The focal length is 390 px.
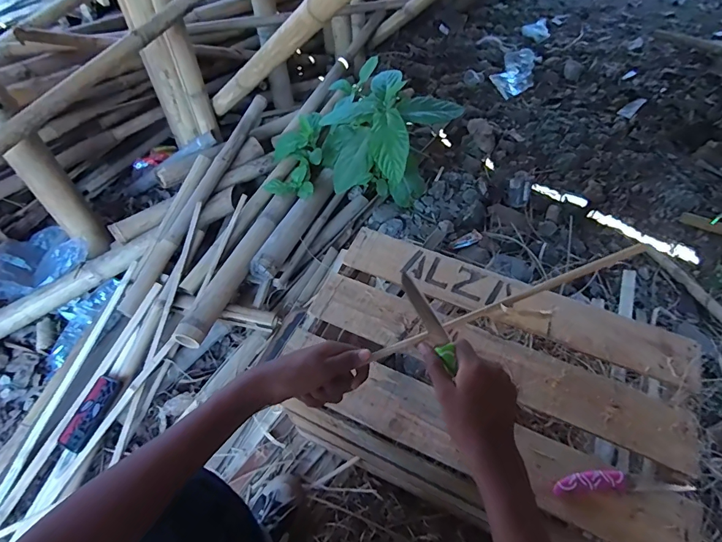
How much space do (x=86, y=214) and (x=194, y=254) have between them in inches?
15.53

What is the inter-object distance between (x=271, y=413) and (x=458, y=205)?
0.928 meters

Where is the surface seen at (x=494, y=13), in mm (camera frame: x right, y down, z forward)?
(796, -1528, 2345)

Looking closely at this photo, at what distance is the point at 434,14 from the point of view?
7.772ft

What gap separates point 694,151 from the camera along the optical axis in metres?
1.499

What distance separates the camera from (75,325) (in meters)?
1.111

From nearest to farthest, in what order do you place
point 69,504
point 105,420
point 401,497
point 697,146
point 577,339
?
point 69,504
point 577,339
point 401,497
point 105,420
point 697,146

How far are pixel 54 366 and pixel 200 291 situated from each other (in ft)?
1.390

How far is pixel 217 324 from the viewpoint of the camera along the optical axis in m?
1.080

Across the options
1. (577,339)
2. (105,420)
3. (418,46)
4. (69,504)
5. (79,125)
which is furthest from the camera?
(418,46)

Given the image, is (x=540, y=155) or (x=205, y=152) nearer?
(x=205, y=152)

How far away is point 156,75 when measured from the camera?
1.249m

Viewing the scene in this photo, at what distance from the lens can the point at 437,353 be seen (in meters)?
0.431

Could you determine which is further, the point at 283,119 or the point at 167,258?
the point at 283,119

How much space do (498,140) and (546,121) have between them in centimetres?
27.9

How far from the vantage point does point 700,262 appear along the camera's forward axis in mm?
1194

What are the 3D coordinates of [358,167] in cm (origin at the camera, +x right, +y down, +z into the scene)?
(-0.8, -31.0, 118.4)

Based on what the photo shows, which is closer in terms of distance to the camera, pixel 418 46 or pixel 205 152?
pixel 205 152

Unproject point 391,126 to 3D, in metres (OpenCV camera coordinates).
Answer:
(0.089, -0.416, 1.137)

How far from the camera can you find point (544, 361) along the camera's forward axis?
61.3 cm

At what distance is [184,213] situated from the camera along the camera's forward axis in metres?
1.161

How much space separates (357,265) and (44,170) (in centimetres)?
99.1

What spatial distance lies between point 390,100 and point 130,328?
0.948 m
